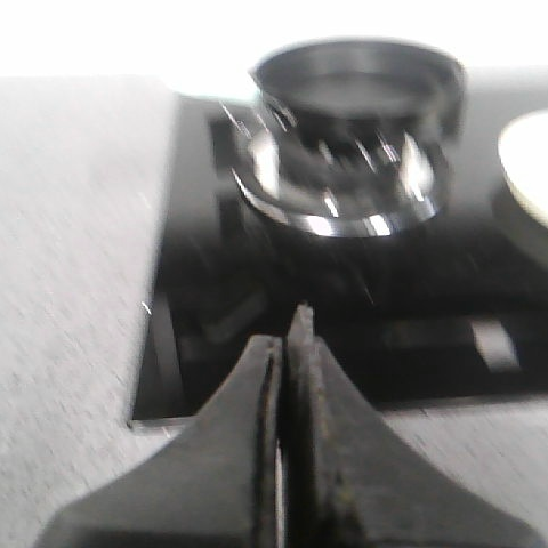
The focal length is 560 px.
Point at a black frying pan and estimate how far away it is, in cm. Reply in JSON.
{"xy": [332, 91], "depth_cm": 44.7}
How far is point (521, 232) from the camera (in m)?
0.41
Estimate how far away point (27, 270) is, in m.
0.39
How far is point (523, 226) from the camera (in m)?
0.42
